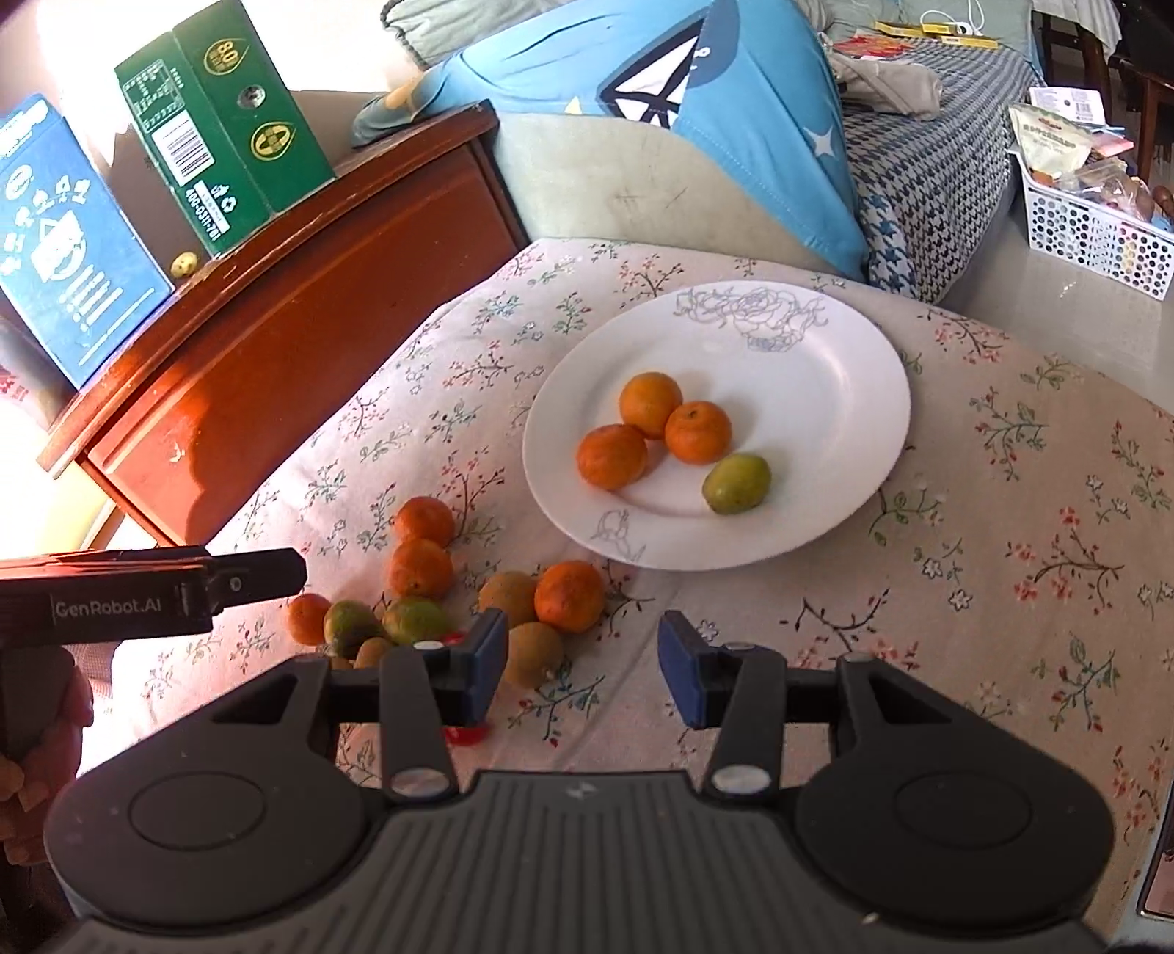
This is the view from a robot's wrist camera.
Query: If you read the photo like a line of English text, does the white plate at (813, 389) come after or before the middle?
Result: After.
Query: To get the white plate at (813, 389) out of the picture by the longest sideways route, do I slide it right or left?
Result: Left.
